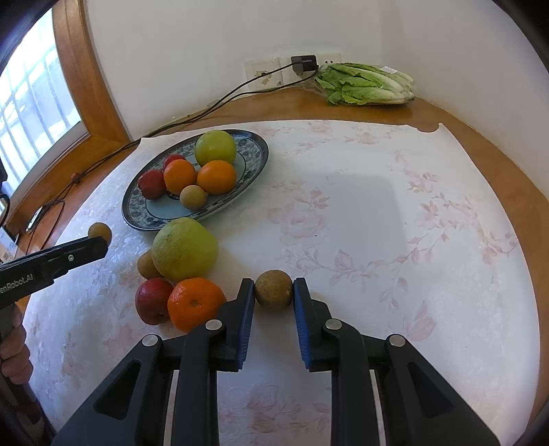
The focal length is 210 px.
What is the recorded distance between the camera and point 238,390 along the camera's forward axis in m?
0.09

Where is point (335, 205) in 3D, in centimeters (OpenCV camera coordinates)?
(5.1, -2.1, 17.0)

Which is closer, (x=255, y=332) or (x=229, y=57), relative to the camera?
(x=255, y=332)

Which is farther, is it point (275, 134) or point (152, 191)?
point (275, 134)

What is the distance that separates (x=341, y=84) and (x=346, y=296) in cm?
39.7

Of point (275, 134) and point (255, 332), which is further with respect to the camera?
point (275, 134)

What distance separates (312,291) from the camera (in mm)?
129

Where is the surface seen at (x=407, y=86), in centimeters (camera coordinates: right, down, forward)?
(27.3, -29.7, 29.5)

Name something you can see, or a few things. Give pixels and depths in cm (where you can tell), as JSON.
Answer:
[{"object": "cable", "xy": [220, 101]}, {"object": "large green fruit", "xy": [184, 249], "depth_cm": 12.0}, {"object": "brown fruit", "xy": [148, 265], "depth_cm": 13.5}, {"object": "red fruit", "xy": [153, 301], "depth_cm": 11.3}, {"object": "pale floral cloth", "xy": [377, 223], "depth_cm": 15.1}]

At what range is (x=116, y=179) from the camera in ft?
0.92

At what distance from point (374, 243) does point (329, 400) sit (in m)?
0.11

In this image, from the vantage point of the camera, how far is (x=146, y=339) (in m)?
0.06

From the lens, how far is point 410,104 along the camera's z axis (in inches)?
13.28

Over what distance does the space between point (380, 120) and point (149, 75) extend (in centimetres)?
49.8

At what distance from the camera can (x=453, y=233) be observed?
12.8 centimetres

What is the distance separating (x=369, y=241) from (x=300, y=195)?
0.07 meters

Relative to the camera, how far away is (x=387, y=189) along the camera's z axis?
172 millimetres

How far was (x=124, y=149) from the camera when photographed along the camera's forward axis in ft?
1.32
